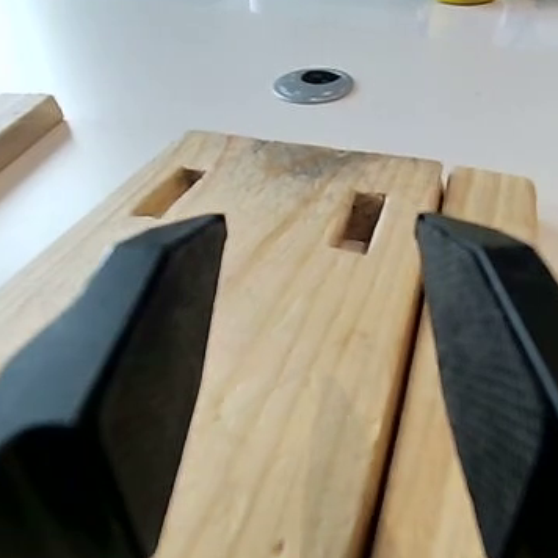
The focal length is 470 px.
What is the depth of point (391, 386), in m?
0.123
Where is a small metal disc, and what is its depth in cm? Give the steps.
Location: (304, 86)
Edges: (273, 86), (353, 86)
Span in pixels = 353 − 273 = 80 px
Physical span ≈ 5.5 cm
Distance from the camera = focal length × physical span / span in pixels = 470 × 5.5 / 80 = 32.3 cm
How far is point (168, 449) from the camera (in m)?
0.072
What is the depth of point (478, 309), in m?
0.070
